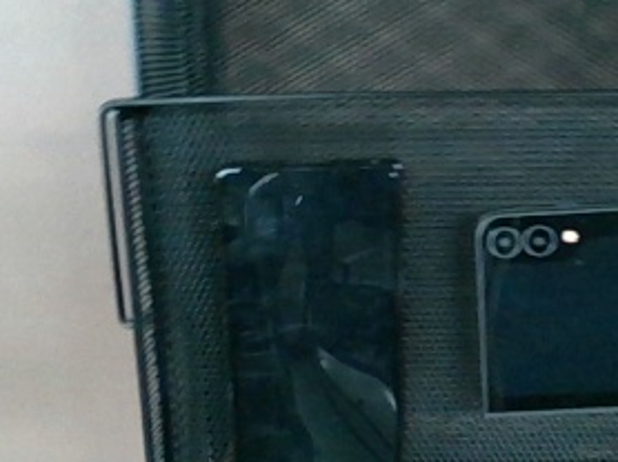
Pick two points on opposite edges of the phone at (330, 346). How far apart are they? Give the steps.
True span ≈ 6.6 cm
Edge pixels: (231, 347), (395, 346)
Span in the image = √((395 − 231)² + (347 − 346)²) = 164 px
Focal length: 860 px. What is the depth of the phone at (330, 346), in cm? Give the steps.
Distance from the camera = focal length × true span ÷ span in the image = 860 × 6.6 ÷ 164 = 34.6 cm
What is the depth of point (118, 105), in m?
0.306
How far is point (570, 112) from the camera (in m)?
0.321
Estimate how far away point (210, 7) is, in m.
0.441
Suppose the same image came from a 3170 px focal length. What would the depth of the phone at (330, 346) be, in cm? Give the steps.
Distance from the camera = focal length × true span ÷ span in the image = 3170 × 6.6 ÷ 164 = 127.6 cm
